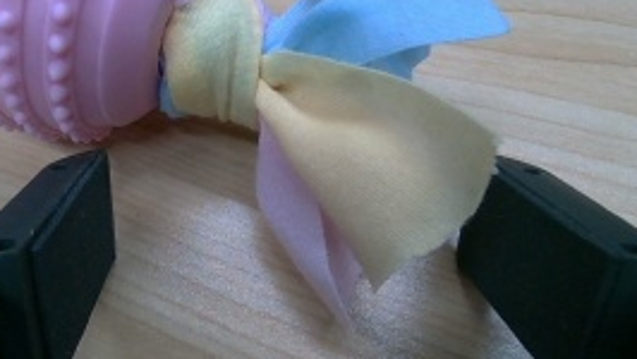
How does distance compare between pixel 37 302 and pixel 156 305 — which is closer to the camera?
pixel 37 302

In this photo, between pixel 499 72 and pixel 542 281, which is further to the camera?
pixel 499 72

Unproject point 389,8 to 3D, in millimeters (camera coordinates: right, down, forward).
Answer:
(10, -26, 81)

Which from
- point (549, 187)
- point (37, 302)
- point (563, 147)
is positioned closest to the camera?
point (37, 302)

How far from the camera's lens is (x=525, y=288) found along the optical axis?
8.0 centimetres

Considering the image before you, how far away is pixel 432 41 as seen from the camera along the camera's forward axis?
79 millimetres

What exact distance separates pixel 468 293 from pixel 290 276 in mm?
34

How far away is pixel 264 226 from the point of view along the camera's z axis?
10.6 cm

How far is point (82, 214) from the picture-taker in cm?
7.2

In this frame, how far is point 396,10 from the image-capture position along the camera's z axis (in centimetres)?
8.0

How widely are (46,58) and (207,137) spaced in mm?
45

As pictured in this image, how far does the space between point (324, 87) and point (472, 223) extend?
0.110ft

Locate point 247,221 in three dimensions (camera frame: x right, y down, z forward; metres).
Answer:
(-0.015, 0.009, 0.106)

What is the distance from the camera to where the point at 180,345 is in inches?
3.65

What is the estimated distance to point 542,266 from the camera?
7.6 cm

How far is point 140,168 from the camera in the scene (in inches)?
4.26

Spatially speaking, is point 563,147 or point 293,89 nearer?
point 293,89

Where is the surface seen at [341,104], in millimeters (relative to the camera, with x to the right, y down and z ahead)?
(3, -12, 84)

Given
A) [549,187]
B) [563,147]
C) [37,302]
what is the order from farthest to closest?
[563,147] > [549,187] > [37,302]

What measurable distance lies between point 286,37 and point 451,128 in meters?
0.032

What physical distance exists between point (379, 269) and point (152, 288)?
44mm

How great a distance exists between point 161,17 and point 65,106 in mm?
21

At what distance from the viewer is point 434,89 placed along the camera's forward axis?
128 mm
